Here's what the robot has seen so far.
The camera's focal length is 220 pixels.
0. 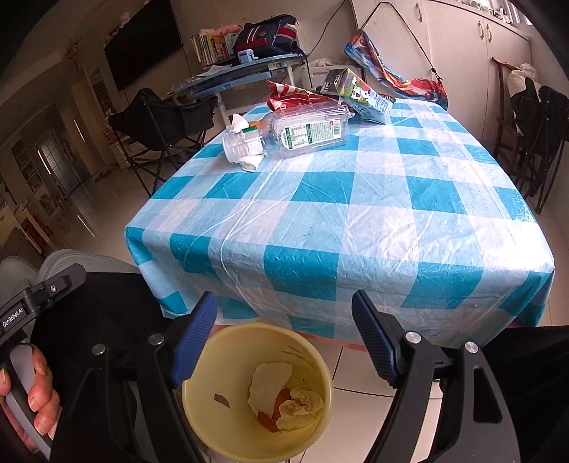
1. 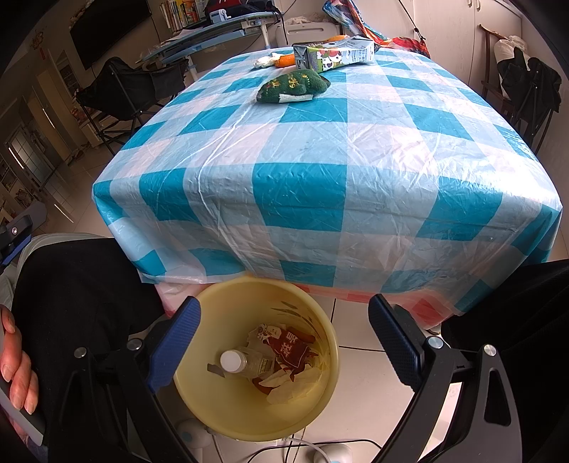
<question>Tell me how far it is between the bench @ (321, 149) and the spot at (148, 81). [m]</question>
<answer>1.121 m</answer>
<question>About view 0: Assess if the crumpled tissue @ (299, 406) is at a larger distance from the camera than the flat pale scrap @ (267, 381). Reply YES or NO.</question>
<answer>NO</answer>
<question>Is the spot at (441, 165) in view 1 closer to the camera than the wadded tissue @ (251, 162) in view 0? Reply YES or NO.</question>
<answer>YES</answer>
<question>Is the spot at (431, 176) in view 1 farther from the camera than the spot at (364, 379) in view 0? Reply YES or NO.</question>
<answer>NO</answer>
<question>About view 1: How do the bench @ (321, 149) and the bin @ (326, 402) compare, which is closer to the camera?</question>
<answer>the bench</answer>
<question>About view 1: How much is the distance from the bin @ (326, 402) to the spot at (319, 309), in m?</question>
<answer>0.111 m</answer>
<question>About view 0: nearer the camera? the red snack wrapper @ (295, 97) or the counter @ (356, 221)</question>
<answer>the counter</answer>
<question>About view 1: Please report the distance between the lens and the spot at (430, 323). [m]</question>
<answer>0.268 m</answer>
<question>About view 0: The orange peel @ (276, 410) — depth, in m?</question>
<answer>0.373 m</answer>
